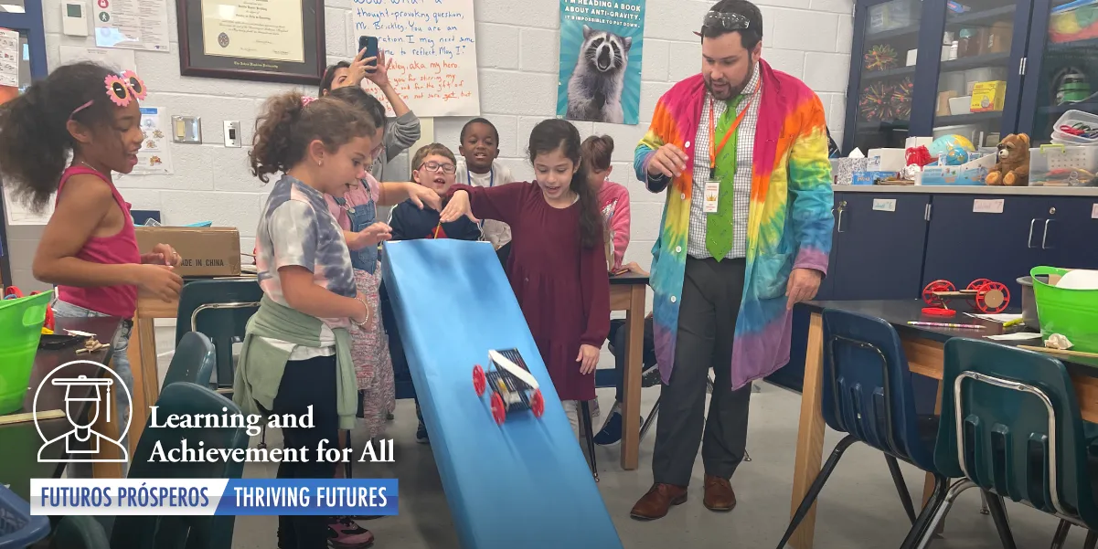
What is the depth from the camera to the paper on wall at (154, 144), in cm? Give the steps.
Edges: (152, 107), (152, 174)
True size parallel to the image plane ≈ 29.5 cm
Size in the image = 174 - 107 = 67 px
Focal length ≈ 690 px
Distance = focal length · true size / size in the image = 690 · 29.5 / 67 = 303.8 cm
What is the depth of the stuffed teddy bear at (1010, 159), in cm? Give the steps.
Edges: (1009, 133), (1009, 186)
True size parallel to the image plane ≈ 22.3 cm
Size in the image = 186 - 133 = 53 px
Distance = focal length · true size / size in the image = 690 · 22.3 / 53 = 290.3 cm
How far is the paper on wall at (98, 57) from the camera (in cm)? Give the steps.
Edges: (59, 56), (135, 61)
True size parallel to the image plane ≈ 32.4 cm
Size in the image = √((135 - 59)² + (61 - 56)²) = 76 px
Distance = focal length · true size / size in the image = 690 · 32.4 / 76 = 294.2 cm
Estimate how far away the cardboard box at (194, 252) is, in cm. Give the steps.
Edges: (140, 251), (240, 252)
True size parallel to the image plane ≈ 32.8 cm
Size in the image = √((240 - 140)² + (252 - 251)²) = 100 px
Distance = focal length · true size / size in the image = 690 · 32.8 / 100 = 226.3 cm
